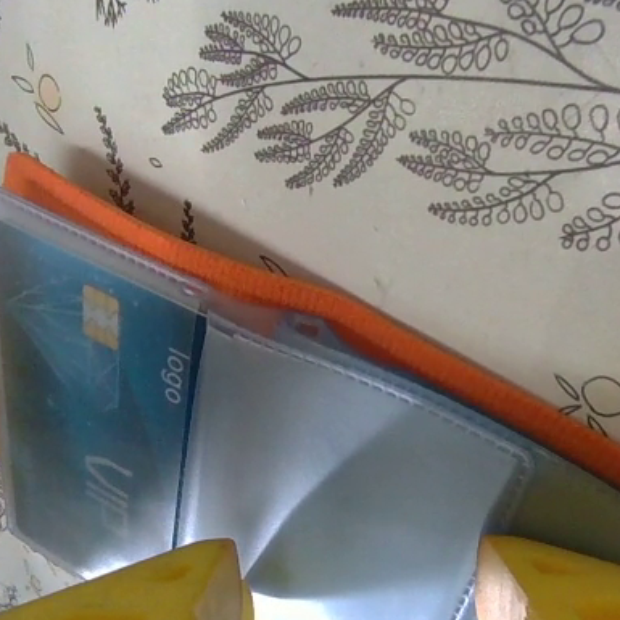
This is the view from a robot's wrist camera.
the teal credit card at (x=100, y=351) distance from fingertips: 6.2 centimetres.
